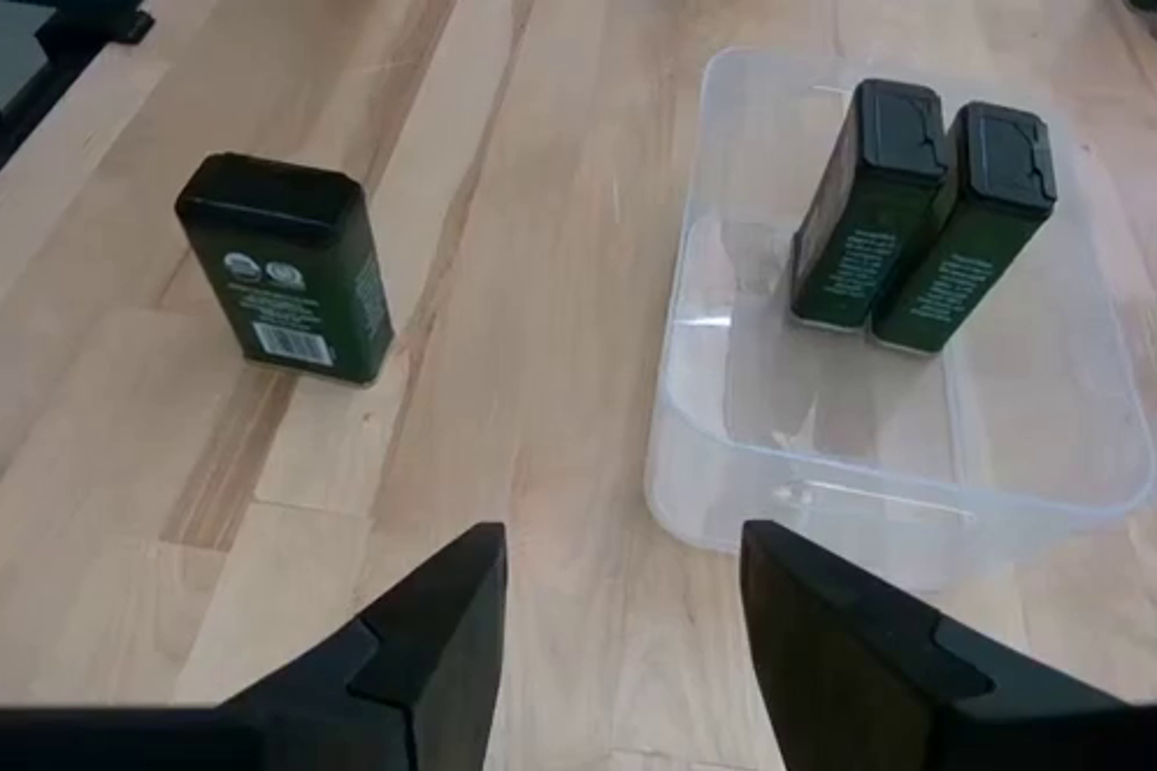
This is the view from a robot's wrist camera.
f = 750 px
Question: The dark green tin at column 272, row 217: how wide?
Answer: I'd put it at 60 mm.

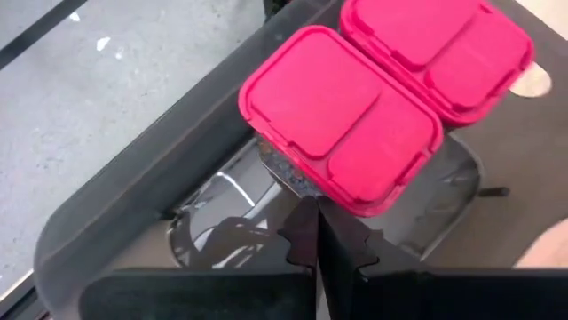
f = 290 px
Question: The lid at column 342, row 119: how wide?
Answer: I'd put it at 41 mm.

